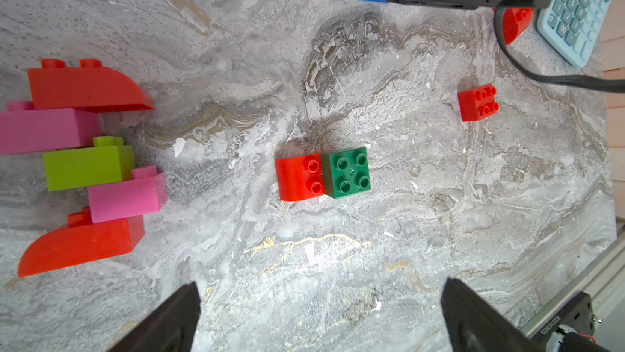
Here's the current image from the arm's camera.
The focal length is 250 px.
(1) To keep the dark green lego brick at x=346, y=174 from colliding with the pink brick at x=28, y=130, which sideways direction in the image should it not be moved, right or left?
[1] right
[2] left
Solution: 2
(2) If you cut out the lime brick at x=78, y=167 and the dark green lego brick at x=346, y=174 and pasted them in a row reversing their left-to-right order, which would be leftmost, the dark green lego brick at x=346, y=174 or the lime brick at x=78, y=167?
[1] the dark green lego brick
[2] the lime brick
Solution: 1
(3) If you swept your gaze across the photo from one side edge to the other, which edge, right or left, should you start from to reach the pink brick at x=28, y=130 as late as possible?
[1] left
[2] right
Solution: 2
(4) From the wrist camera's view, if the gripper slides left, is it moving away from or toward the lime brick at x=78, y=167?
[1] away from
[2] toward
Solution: 2
